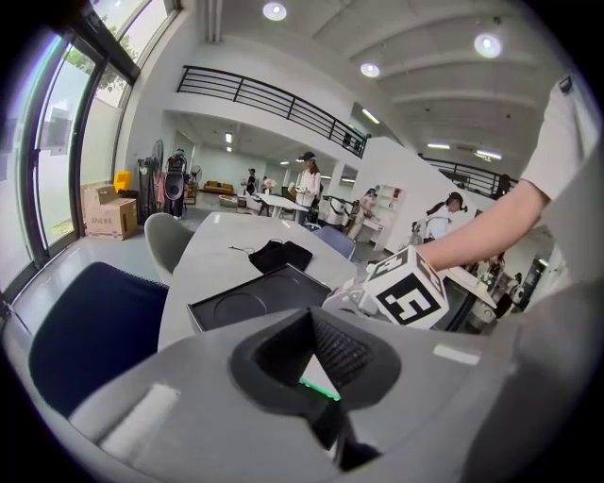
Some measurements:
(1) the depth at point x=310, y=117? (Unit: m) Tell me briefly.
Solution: In this image, the depth of point x=310, y=117 is roughly 3.34 m.
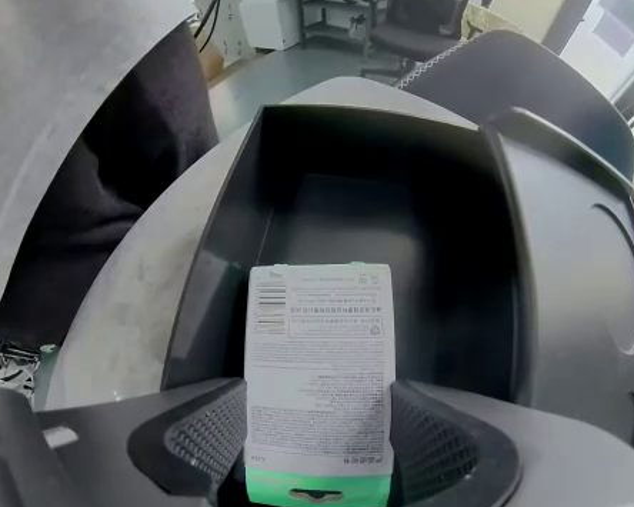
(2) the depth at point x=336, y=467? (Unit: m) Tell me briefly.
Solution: In this image, the depth of point x=336, y=467 is roughly 0.07 m.
